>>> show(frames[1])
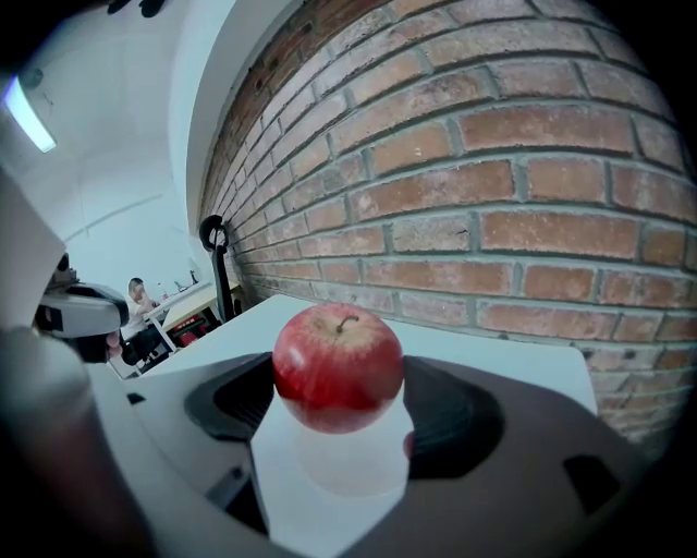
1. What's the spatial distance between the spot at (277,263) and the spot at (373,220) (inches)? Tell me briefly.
Approximately 15.4 in.
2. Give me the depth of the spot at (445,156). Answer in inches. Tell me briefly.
Roughly 5.9 in.
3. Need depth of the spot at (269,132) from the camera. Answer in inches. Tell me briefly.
Estimated at 11.9 in.
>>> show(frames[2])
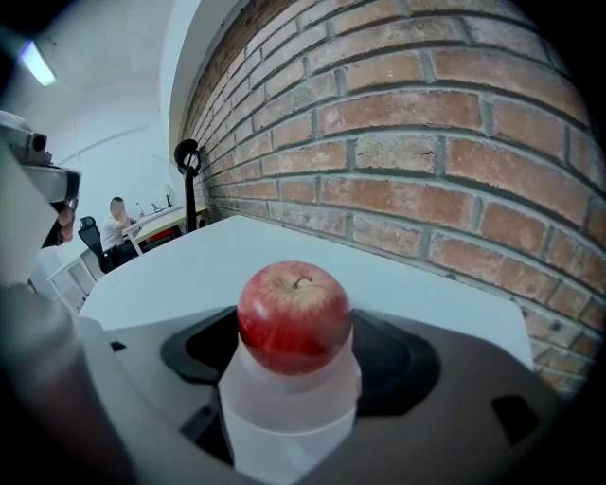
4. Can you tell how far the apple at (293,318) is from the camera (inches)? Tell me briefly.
It's about 2.5 in away.
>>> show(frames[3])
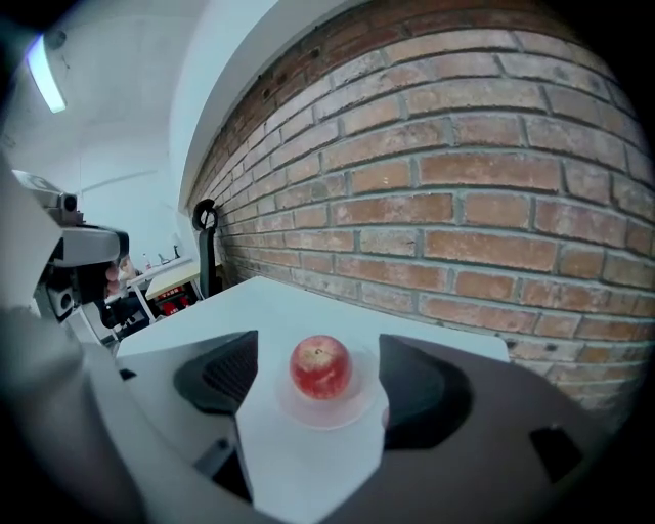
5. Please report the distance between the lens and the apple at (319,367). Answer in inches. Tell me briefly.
Approximately 6.1 in.
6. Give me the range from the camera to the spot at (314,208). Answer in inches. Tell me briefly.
14.1 in or so.
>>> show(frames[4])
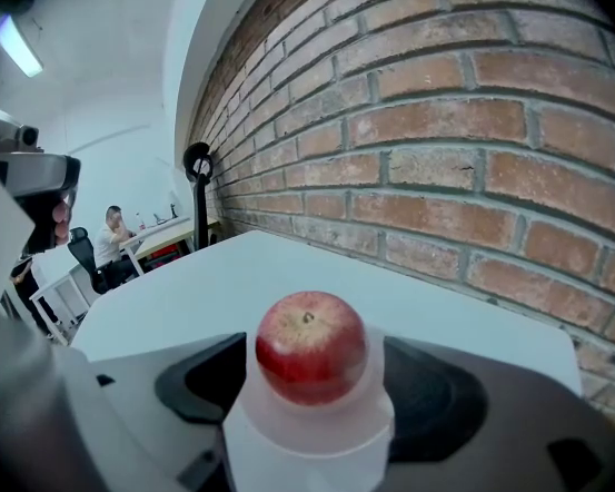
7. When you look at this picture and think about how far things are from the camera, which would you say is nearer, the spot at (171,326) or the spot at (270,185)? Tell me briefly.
The spot at (171,326) is nearer.
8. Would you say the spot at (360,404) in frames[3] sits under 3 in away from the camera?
no
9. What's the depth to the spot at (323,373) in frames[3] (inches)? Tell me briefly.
Depth: 6.0 in.
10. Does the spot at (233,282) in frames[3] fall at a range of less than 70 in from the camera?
yes
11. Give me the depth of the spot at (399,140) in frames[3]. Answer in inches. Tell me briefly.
About 7.8 in from the camera.
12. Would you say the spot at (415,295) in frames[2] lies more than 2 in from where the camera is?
yes
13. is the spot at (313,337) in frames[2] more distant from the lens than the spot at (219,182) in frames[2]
no
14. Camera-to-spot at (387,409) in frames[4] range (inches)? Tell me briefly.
It's about 3.5 in away.
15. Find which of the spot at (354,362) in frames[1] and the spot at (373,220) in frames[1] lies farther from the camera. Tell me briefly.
The spot at (373,220) in frames[1], it's more distant.
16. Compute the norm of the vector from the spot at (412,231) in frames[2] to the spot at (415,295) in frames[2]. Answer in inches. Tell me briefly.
About 3.5 in.
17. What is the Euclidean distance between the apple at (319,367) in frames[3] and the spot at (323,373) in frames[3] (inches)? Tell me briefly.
Best guess: 0.3 in.
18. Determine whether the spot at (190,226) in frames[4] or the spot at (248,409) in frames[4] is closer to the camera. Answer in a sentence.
It looks like the spot at (248,409) in frames[4] is nearer.
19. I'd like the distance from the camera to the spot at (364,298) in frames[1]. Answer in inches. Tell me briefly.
13.3 in or so.
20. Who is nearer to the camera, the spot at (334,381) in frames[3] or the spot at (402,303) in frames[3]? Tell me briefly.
The spot at (334,381) in frames[3] is closest.
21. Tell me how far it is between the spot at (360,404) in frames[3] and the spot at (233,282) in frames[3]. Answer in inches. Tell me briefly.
roughly 42.9 in
